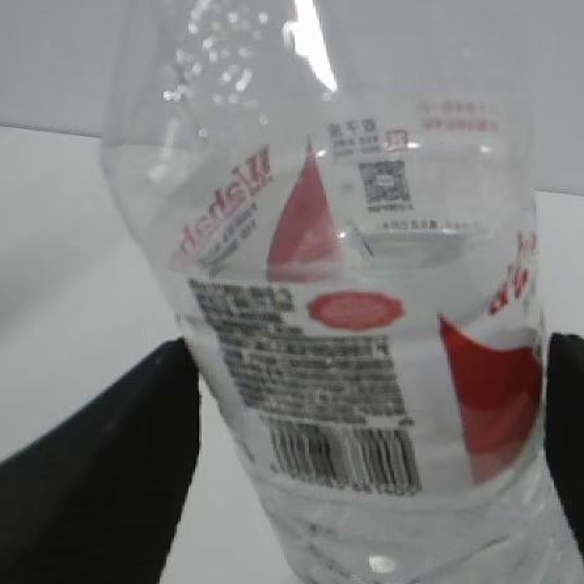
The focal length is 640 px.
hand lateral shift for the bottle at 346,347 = Left by 0.4 cm.
